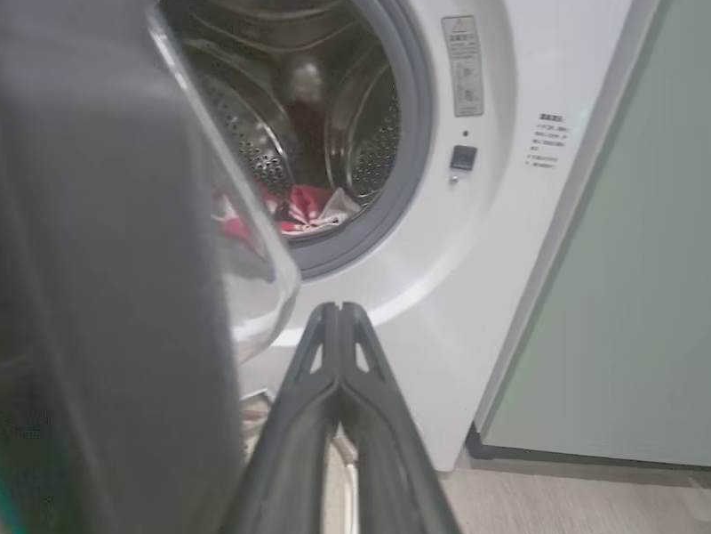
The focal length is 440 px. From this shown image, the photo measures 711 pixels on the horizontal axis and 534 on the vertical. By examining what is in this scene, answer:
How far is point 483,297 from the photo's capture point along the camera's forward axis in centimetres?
49.0

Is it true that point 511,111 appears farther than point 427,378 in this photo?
No

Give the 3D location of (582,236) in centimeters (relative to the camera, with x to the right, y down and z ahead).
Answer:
(24.1, -3.3, 46.6)

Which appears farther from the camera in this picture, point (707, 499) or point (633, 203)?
point (707, 499)

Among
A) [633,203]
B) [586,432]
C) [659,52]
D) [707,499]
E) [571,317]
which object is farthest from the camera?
[707,499]

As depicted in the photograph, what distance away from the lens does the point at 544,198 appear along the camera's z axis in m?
0.432

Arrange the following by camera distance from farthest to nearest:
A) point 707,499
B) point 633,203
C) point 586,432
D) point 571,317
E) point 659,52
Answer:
1. point 707,499
2. point 586,432
3. point 571,317
4. point 633,203
5. point 659,52

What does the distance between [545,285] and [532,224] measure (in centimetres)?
9.1

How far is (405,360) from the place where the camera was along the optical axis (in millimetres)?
542

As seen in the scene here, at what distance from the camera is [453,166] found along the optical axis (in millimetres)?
441

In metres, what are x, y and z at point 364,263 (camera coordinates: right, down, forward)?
(0.010, -0.004, 0.501)

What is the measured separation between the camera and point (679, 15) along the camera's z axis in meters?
0.365

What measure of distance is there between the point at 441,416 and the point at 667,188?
1.242ft

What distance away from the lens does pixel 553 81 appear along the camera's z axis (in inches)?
15.04

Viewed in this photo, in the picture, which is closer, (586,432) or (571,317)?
(571,317)

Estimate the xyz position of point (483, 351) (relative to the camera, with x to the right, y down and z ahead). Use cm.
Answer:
(15.7, 10.2, 52.9)

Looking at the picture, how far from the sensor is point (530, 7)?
1.170 ft

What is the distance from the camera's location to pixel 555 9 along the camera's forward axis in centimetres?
35.6

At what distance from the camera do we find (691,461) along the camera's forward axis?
646 mm

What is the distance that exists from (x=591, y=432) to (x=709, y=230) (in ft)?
1.056

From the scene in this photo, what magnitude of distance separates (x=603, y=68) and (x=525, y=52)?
6.8 centimetres

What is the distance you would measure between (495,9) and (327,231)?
28.1cm

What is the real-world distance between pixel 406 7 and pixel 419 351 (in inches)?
14.15
